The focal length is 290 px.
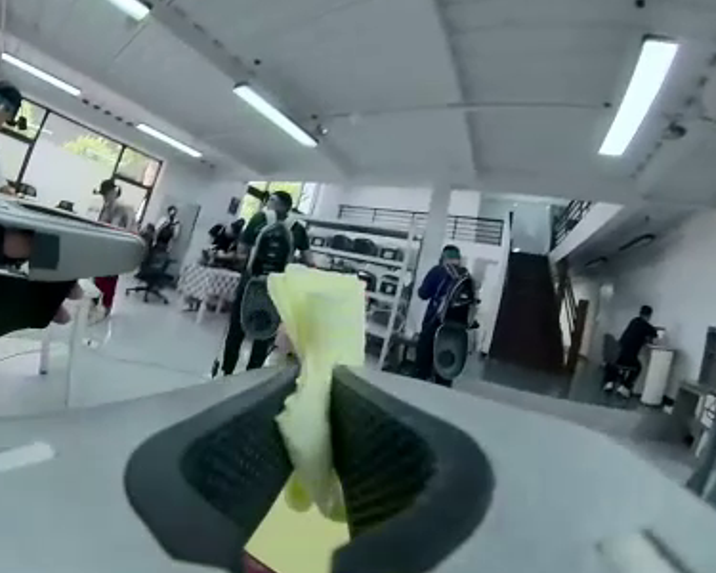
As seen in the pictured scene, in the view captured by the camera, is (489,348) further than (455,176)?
Yes

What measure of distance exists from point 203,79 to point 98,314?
282.0 cm

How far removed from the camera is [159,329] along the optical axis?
2.77m

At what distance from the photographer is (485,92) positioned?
1.97 metres

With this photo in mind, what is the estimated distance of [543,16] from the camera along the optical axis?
1.11 metres

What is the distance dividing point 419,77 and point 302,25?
3.388 ft

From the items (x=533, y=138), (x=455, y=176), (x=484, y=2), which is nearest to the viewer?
(x=484, y=2)

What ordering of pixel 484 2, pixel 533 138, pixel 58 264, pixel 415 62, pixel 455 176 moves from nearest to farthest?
pixel 58 264
pixel 484 2
pixel 415 62
pixel 533 138
pixel 455 176

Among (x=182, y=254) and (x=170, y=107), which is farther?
(x=182, y=254)

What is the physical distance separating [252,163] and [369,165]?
6.372ft

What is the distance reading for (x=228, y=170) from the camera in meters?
4.43

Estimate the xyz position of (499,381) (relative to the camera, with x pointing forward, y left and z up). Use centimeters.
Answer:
(354.0, -177.0, -122.4)

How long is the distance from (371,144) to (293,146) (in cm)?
119.5

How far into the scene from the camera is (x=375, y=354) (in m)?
3.79

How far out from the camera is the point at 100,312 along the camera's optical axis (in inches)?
96.48

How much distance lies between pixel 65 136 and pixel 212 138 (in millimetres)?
2689

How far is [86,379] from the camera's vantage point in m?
1.44

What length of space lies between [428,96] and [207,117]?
2916 millimetres

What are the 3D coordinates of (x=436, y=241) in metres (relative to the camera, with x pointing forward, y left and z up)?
(3.565, -0.990, 0.541)

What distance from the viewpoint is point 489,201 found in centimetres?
656.2

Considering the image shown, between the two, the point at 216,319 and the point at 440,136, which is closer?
the point at 440,136

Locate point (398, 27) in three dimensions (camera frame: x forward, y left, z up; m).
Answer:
(1.467, -0.335, 1.722)

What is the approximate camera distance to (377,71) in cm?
197.4
